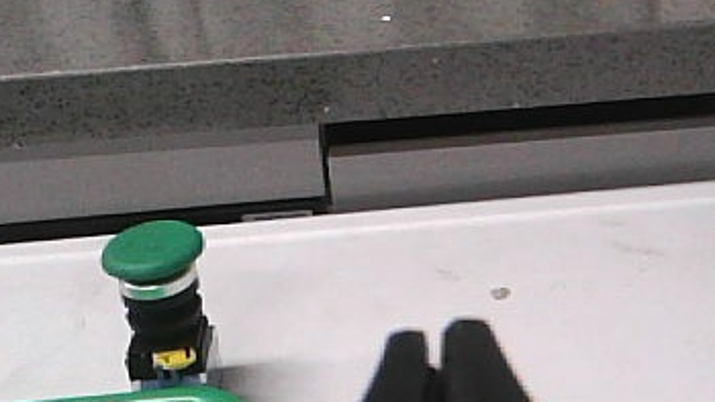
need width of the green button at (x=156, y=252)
3.7 cm.

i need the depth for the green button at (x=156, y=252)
38.4 cm.

